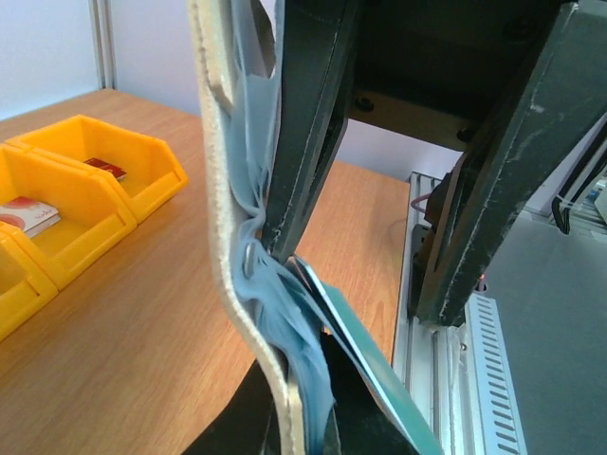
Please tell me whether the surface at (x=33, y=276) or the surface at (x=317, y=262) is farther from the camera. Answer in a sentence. In this photo, of the surface at (x=33, y=276) and the surface at (x=317, y=262), the more distant one is the surface at (x=317, y=262).
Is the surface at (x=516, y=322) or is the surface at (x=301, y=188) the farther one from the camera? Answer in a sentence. Of the surface at (x=516, y=322) and the surface at (x=301, y=188), the one farther from the camera is the surface at (x=516, y=322).
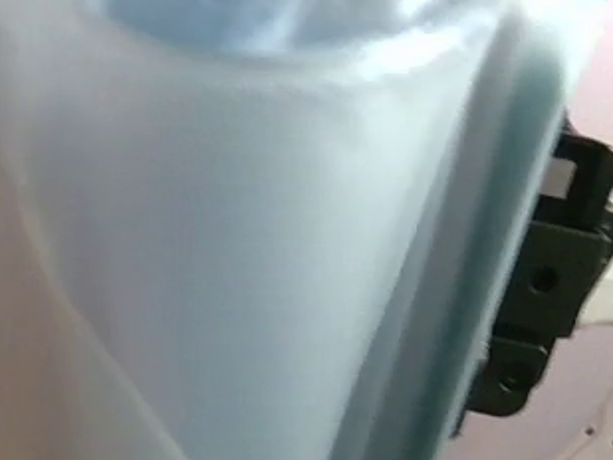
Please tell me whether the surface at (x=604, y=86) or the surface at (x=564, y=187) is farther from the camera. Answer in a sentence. In this photo, of the surface at (x=604, y=86) and the surface at (x=564, y=187), the more distant one is the surface at (x=604, y=86).
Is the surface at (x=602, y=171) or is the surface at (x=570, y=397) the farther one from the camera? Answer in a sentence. Of the surface at (x=602, y=171) and the surface at (x=570, y=397), the one farther from the camera is the surface at (x=570, y=397).
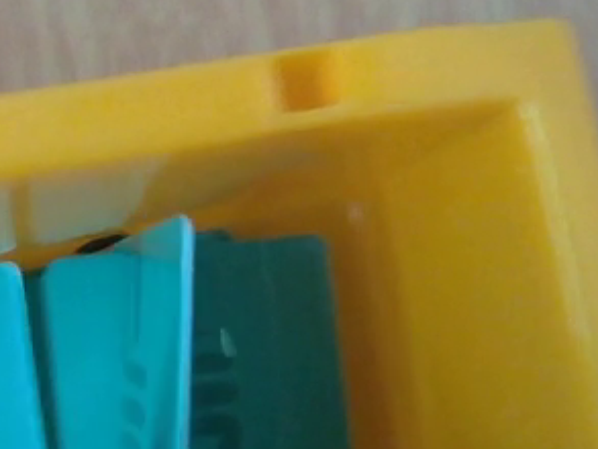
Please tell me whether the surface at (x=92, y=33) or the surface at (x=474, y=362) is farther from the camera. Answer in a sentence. In this photo, of the surface at (x=92, y=33) and the surface at (x=474, y=362), the more distant one is the surface at (x=92, y=33).
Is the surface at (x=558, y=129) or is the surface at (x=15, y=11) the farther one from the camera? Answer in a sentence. Of the surface at (x=558, y=129) and the surface at (x=15, y=11), the one farther from the camera is the surface at (x=15, y=11).
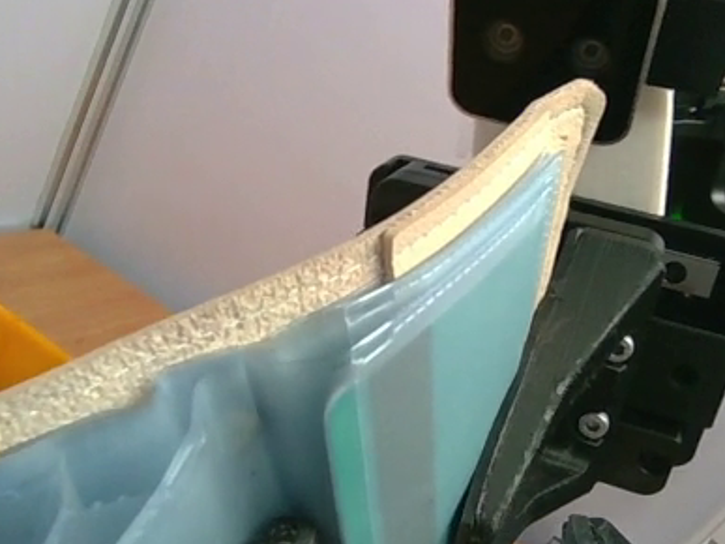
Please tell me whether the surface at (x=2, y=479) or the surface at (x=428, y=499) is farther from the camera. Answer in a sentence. In this photo, of the surface at (x=2, y=479) and the surface at (x=428, y=499), the more distant one is the surface at (x=428, y=499).
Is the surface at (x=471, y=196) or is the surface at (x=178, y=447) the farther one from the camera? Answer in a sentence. Of the surface at (x=471, y=196) and the surface at (x=178, y=447), the one farther from the camera is the surface at (x=471, y=196).
